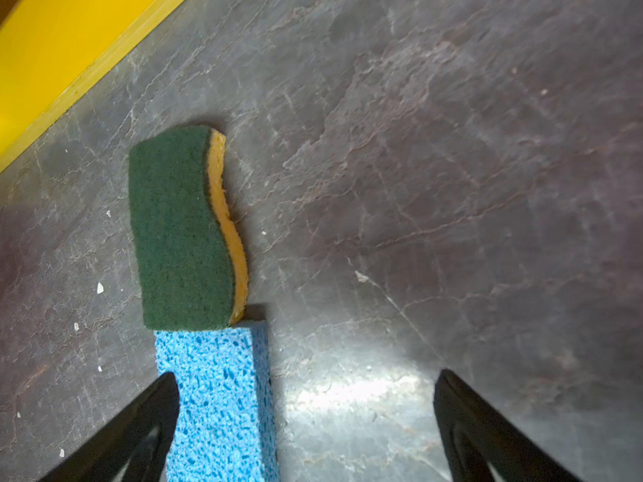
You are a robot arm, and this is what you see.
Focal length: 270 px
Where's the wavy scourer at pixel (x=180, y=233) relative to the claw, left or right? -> left
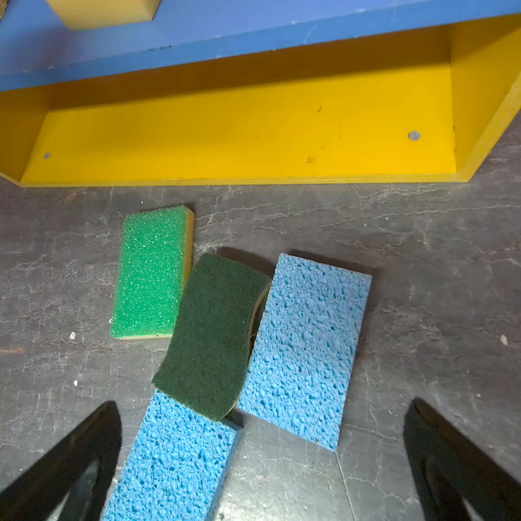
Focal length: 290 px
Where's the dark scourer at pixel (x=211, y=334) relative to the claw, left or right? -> left
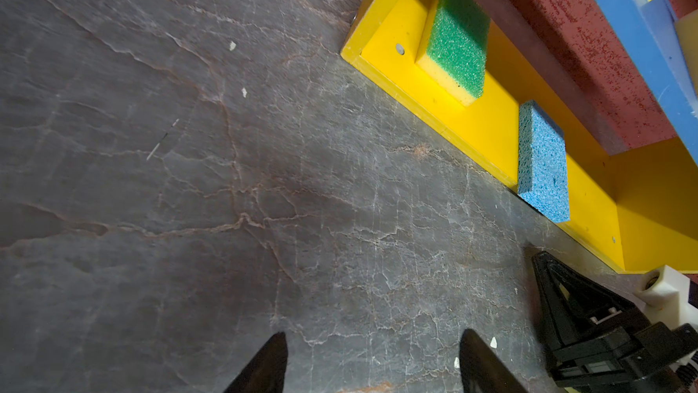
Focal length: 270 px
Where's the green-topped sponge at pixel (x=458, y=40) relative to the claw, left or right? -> right
